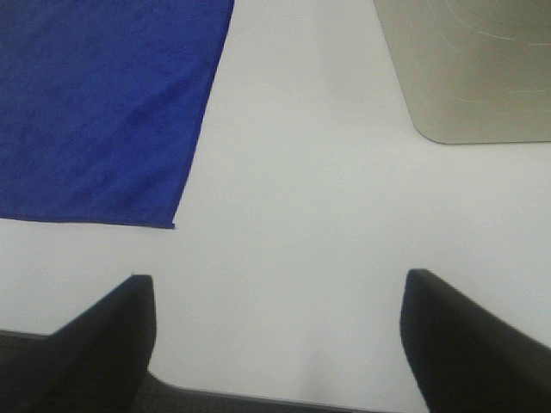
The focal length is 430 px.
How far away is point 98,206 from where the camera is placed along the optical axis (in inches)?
15.40

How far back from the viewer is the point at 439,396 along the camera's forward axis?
100 mm

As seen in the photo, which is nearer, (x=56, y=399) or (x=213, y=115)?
(x=56, y=399)

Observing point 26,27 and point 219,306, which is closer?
point 219,306

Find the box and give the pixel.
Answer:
[474,69]

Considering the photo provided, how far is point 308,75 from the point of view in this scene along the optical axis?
0.490m

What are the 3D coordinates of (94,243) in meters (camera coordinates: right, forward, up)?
(-0.156, 0.373, -0.044)

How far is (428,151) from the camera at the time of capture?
0.428 m

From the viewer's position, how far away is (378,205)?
15.52 inches

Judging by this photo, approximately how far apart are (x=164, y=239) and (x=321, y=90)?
0.771 ft

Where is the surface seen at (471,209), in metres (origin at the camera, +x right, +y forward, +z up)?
(0.177, 0.392, -0.016)

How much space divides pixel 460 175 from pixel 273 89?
21.3cm

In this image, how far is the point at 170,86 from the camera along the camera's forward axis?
0.474 m

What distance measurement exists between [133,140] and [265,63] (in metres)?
0.177

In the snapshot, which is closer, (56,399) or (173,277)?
(56,399)

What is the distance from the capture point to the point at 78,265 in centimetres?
36.2

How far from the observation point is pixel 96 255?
0.368 metres

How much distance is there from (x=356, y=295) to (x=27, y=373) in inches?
11.83
